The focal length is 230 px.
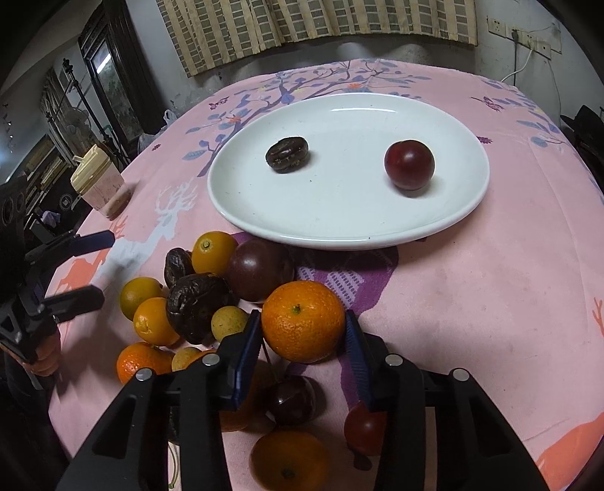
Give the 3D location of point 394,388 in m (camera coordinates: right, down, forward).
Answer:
(0.031, 0.044, 0.065)

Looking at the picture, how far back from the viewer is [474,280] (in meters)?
0.118

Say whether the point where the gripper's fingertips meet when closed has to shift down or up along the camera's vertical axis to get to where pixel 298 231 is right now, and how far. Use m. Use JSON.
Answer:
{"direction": "up", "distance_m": 0.055}

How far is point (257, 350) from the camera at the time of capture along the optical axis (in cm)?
10.1

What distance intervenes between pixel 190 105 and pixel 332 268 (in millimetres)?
1277

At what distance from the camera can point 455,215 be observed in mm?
108

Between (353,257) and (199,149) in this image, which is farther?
(199,149)

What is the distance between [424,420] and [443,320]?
8.0 centimetres

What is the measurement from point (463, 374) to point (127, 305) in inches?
8.30

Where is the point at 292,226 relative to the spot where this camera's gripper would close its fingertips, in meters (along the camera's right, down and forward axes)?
(-0.009, -0.059, 0.039)

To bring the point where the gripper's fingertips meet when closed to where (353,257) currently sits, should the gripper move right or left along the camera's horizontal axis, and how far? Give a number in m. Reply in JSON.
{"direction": "right", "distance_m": 0.031}

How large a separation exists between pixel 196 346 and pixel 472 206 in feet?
0.652

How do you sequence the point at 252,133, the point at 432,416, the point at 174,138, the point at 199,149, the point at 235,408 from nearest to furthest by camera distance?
the point at 235,408
the point at 432,416
the point at 252,133
the point at 199,149
the point at 174,138

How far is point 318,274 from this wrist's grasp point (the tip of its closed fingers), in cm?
3.4

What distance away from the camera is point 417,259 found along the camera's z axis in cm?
13.8

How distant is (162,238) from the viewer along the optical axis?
0.219 m

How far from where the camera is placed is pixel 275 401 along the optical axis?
0.292 feet

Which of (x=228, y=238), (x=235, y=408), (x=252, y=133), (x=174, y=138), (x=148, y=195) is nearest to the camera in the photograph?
(x=235, y=408)

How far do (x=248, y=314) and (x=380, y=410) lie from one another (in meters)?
0.094

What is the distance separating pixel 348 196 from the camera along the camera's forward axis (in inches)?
6.91

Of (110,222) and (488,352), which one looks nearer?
(488,352)

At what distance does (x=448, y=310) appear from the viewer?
11.4 centimetres

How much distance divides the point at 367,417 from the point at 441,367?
0.052m

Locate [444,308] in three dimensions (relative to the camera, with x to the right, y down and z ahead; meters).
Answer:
(0.082, 0.030, 0.115)

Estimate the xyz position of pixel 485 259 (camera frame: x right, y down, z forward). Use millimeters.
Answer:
(123, 2, 122)

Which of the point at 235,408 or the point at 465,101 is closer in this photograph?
the point at 235,408

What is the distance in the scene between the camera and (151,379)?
0.060 metres
